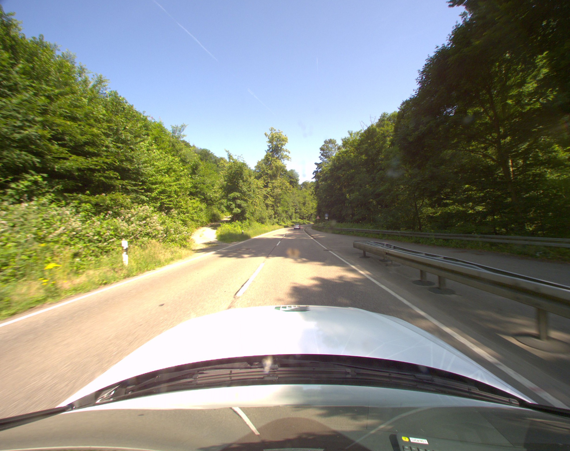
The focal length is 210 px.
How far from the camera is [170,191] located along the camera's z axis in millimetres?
16142

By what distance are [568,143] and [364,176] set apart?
17334mm

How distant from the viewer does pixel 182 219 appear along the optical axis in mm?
18237

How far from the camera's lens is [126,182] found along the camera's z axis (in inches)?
512

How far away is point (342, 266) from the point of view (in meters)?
7.85

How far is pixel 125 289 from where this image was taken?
5.31 metres

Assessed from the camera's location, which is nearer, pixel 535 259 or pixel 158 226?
pixel 535 259

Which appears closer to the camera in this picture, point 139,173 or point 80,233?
point 80,233

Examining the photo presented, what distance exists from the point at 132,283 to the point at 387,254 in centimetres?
750

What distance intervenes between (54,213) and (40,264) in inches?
115

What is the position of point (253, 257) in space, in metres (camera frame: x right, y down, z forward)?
(-1.71, 1.60, 10.24)

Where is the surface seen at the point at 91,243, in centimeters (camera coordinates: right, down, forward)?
(-756, 72, 816)

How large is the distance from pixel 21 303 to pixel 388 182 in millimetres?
28178

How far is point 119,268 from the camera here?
668 centimetres

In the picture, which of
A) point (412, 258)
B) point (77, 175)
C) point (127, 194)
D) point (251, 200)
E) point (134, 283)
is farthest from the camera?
point (251, 200)

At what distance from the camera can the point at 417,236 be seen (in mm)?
14792

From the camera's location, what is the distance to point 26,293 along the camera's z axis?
14.4 feet

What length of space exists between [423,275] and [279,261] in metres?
5.33

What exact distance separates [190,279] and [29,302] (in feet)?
9.74

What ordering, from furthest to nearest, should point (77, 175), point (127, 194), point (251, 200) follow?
point (251, 200) > point (127, 194) > point (77, 175)

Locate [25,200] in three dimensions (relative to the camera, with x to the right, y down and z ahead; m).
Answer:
(-10.10, -0.88, 8.16)

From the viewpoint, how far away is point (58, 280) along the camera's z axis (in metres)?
5.21

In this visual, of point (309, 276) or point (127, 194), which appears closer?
point (309, 276)
